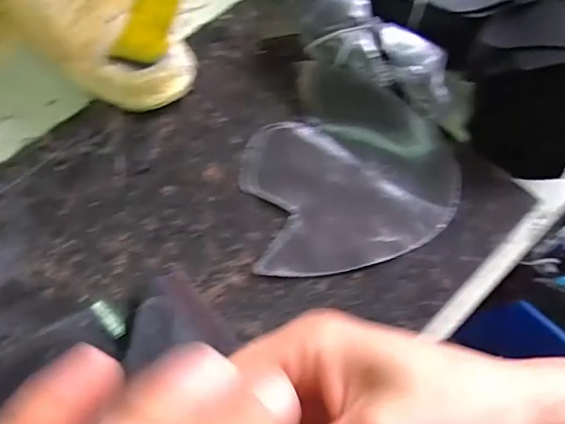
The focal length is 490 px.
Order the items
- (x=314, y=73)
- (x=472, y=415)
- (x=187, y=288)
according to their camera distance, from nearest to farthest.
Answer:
(x=472, y=415) → (x=187, y=288) → (x=314, y=73)

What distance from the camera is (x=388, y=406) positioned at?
16.8 centimetres

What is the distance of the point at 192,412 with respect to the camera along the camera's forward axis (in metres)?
0.117

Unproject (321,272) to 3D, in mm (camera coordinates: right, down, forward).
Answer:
(31, 48, 389)

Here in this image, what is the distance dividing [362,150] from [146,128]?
19.8cm

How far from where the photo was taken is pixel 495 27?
1.280 feet

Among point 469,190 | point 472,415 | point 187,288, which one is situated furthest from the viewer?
point 469,190

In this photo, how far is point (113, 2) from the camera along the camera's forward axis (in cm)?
44.6

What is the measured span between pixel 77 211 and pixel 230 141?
0.145 metres

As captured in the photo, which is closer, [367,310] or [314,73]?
[367,310]

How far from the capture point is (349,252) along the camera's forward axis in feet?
1.295

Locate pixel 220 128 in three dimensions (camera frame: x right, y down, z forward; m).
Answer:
(-0.057, -0.077, 0.451)

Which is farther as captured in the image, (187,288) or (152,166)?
(152,166)

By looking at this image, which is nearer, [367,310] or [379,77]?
[367,310]

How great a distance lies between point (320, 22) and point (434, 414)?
37.2 cm

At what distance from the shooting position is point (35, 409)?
0.388ft

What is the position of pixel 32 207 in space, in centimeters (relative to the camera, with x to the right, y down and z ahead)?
(-21.2, -0.4, 41.7)

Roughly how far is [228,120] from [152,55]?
8.8 cm

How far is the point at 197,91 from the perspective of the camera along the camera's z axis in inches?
18.49

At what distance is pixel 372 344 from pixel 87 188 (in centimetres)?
32.2

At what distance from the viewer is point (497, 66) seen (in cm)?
38.8

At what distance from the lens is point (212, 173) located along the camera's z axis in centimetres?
43.0

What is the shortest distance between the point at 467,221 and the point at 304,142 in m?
0.152
